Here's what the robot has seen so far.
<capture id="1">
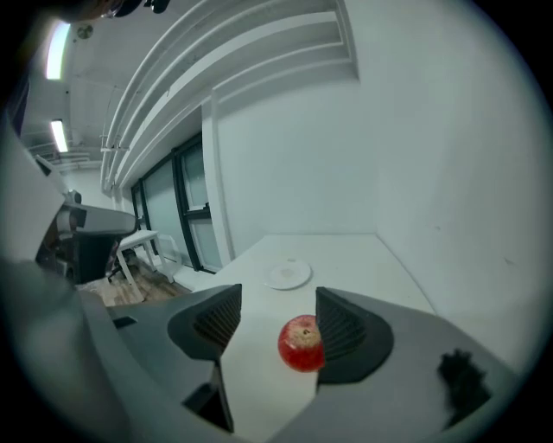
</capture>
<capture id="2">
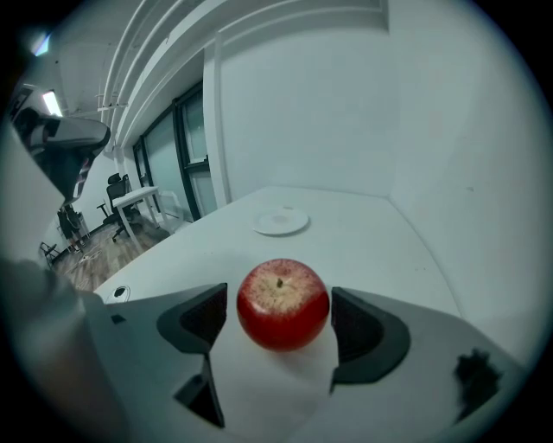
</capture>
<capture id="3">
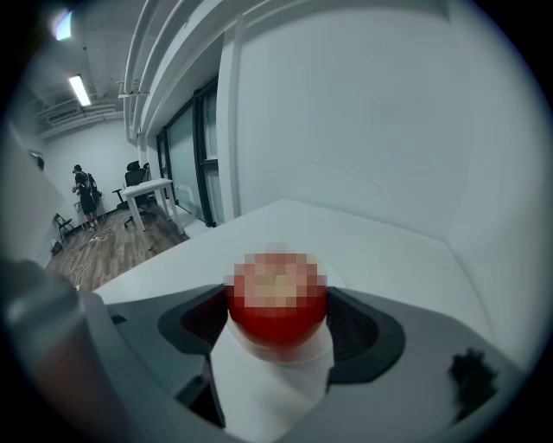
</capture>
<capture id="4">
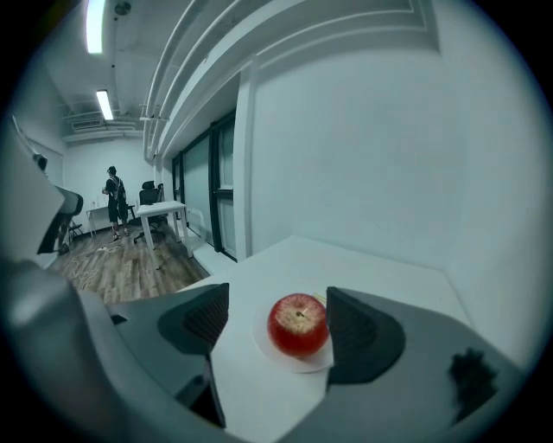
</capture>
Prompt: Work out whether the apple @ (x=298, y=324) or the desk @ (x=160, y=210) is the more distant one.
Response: desk

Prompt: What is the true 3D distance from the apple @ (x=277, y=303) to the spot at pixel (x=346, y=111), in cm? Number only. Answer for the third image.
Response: 49.6

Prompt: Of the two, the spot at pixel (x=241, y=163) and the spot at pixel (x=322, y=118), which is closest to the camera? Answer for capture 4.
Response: spot at pixel (x=322, y=118)

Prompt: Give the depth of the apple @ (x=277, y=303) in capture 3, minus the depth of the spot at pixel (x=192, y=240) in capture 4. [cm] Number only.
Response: -206.3

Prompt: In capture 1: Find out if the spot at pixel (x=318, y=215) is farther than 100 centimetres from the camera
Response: no

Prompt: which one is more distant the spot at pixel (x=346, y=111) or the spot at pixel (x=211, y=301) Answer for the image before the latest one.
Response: spot at pixel (x=346, y=111)

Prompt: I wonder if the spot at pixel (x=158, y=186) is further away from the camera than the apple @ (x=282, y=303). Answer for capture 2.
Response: yes

